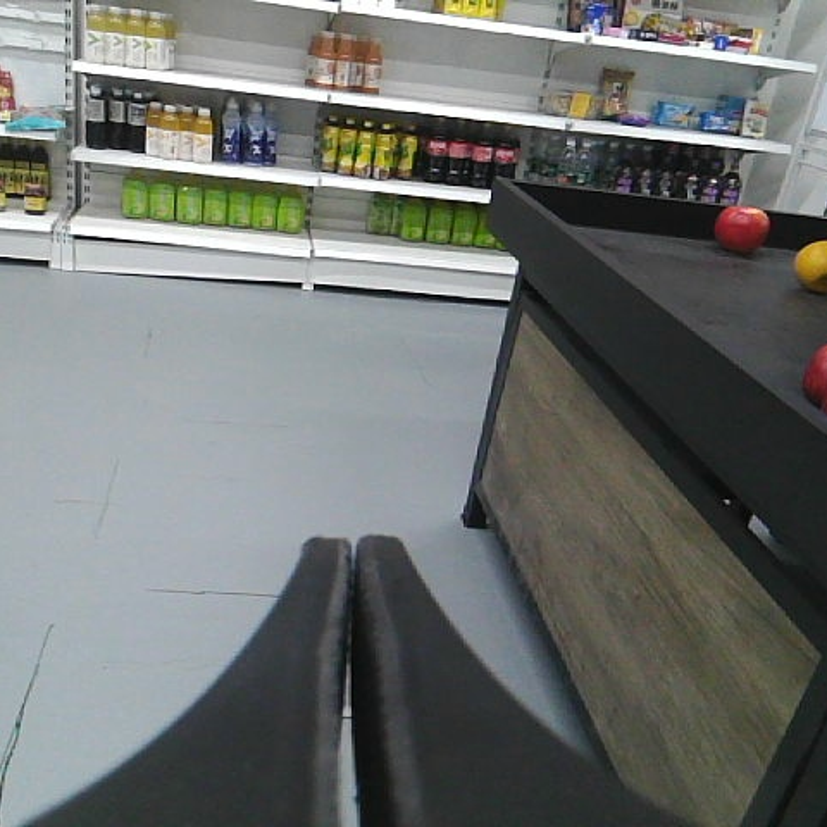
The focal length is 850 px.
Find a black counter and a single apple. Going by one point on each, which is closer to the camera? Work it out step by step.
Black counter: pixel (702, 329), depth ≈ 93.7 cm
Single apple: pixel (741, 230), depth ≈ 161.3 cm
Comparison: 93.7 < 161.3
Closer: black counter
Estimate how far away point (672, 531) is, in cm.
106.6
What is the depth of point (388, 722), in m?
0.075
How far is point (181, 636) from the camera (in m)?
1.465
